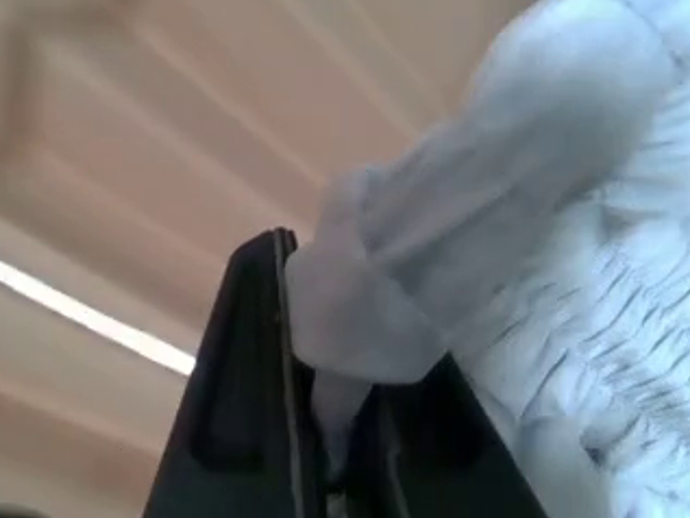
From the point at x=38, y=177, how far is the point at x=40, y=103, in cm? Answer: 6.4 centimeters
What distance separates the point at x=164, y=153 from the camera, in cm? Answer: 65.7 centimeters
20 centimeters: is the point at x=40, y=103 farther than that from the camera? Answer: yes
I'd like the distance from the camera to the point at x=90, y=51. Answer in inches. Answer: 22.9 inches
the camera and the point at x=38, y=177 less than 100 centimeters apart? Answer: yes
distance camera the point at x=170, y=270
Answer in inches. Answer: 27.3 inches
